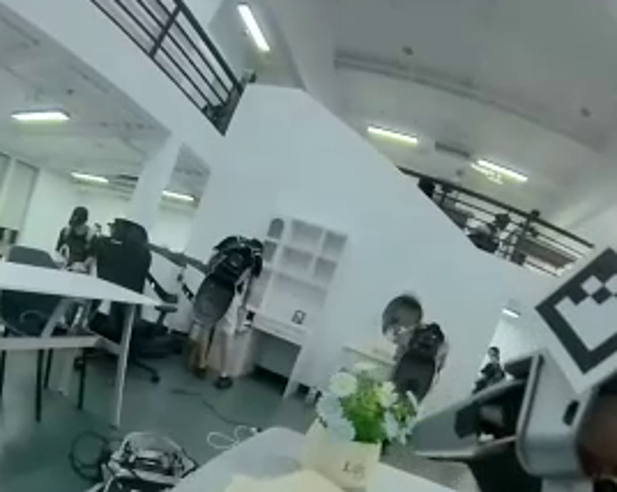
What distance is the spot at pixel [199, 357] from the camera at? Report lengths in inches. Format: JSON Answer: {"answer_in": 131.6}
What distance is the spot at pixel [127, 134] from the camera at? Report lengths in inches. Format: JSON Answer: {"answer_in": 188.0}
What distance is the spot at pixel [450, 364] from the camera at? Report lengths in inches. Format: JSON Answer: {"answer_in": 143.2}
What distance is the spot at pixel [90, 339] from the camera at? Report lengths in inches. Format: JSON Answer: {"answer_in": 66.0}
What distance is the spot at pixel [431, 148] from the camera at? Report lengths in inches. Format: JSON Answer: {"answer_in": 328.6}
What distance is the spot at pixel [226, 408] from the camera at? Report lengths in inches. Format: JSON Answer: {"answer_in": 98.6}
